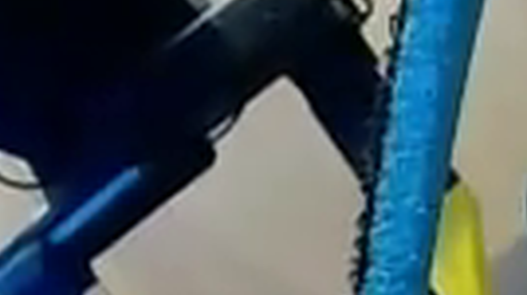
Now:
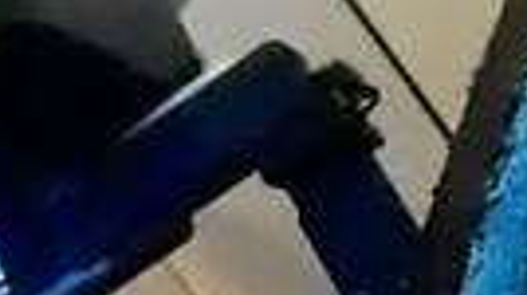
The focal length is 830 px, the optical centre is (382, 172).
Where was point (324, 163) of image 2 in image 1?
[328, 56]
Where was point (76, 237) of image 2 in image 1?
[113, 145]
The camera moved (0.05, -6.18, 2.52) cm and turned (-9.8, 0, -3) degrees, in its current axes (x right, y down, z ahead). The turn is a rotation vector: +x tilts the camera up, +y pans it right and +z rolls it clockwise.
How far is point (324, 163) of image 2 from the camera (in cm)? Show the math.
Same point in image 1: (328, 56)
Lens distortion: small
Corrected for the turn = (328, 56) rotated by (9.8, 0, 3) degrees = (336, -97)
Shift in y = -97 - 163 = -260 px
Pixels from centre = -97 - 172 = -269 px
Depth = (focal length · move down - pixels from centre · move ahead) / shift = (830 · (-6.18) - (-269) · 2.52) / (-260) = (-5129.4 - (-677.88)) / (-260) = -4451.52 / (-260) = 17.1 cm
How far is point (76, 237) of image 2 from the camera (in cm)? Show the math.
Same point in image 1: (113, 145)
Lens distortion: too large to triangulate
Depth by eye ≈ 18.1 cm
